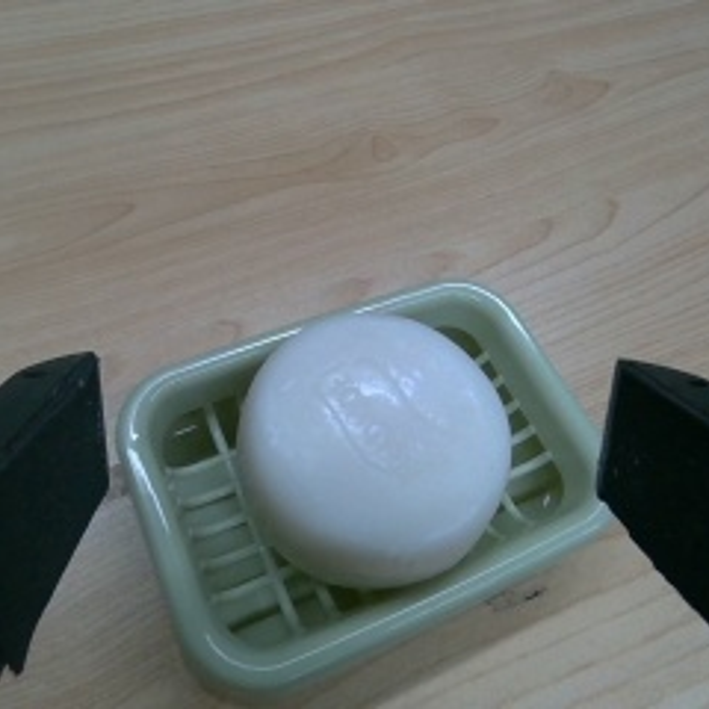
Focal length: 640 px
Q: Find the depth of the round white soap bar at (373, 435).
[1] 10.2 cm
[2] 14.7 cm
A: 2
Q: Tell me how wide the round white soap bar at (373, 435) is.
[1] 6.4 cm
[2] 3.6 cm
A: 1
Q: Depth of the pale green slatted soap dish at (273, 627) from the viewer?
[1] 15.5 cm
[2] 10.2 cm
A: 1
